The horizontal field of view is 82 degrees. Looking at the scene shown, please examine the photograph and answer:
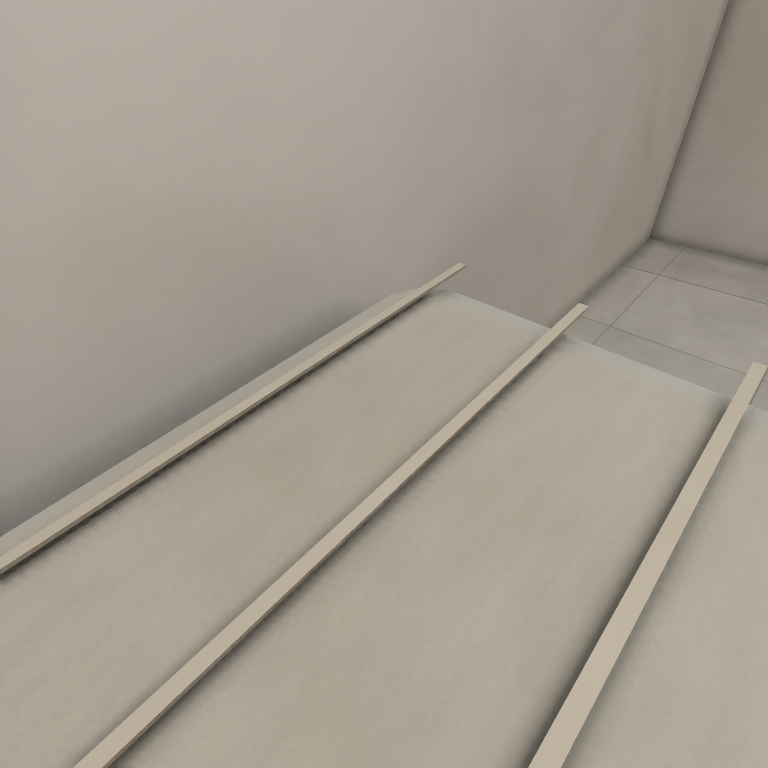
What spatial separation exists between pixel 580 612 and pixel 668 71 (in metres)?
1.124

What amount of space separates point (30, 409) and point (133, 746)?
0.802ft

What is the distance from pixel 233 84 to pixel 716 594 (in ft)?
1.387

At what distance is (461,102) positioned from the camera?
19.65 inches

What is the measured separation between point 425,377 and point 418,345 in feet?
0.126

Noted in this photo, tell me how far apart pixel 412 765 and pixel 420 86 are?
20.71 inches

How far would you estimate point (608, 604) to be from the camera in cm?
19.7

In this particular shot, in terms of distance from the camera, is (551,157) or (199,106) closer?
(199,106)

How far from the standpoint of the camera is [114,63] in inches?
10.54

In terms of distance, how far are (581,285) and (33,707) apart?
3.759 feet

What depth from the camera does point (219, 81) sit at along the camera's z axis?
31.3cm

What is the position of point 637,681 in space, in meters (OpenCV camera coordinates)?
(0.101, 0.118, 0.175)

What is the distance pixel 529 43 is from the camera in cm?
54.1

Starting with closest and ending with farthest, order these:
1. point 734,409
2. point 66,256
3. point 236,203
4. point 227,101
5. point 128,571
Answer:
point 128,571
point 734,409
point 66,256
point 227,101
point 236,203

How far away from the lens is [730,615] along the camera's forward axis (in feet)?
0.621

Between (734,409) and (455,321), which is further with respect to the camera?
(455,321)

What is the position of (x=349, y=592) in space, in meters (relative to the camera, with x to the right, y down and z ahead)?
(-0.016, 0.099, 0.210)

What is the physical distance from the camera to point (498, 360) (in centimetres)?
32.5

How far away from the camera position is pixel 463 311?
38.0 centimetres

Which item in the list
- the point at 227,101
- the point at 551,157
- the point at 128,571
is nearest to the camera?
the point at 128,571

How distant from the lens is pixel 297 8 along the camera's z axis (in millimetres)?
330

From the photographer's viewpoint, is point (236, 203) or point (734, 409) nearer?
point (734, 409)

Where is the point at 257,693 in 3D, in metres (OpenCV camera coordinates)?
(-0.052, 0.128, 0.182)
